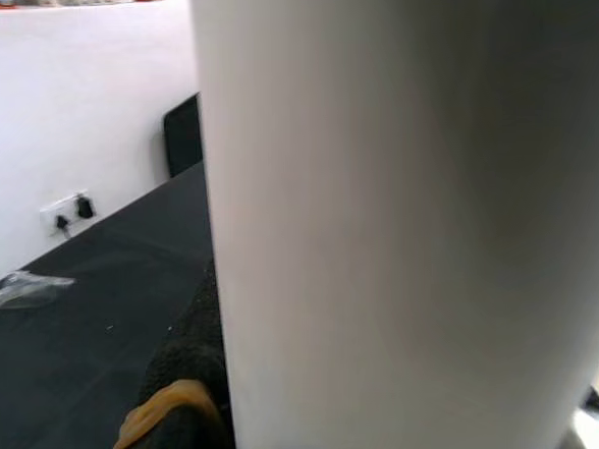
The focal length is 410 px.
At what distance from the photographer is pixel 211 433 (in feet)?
0.214

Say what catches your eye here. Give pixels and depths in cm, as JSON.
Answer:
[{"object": "white leg", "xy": [402, 221], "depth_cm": 4.7}]

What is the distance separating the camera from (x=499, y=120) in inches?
1.63

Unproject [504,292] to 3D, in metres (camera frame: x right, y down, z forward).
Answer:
(0.024, 0.008, 0.049)

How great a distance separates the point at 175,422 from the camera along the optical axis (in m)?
0.062

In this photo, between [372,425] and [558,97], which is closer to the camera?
[558,97]

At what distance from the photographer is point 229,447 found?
0.069 m

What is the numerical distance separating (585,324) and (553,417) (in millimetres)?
18

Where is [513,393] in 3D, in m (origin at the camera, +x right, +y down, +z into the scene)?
(0.030, 0.023, 0.057)

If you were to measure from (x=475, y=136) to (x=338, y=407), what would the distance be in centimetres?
4.3

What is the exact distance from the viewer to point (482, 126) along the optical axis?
0.042m

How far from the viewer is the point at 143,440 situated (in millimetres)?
60

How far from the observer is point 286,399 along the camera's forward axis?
63 mm

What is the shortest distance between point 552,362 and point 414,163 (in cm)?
3.5

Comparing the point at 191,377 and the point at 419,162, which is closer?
the point at 419,162

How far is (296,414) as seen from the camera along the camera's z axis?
0.210ft

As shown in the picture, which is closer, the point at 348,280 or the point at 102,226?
the point at 348,280

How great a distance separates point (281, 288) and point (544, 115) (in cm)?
3.7
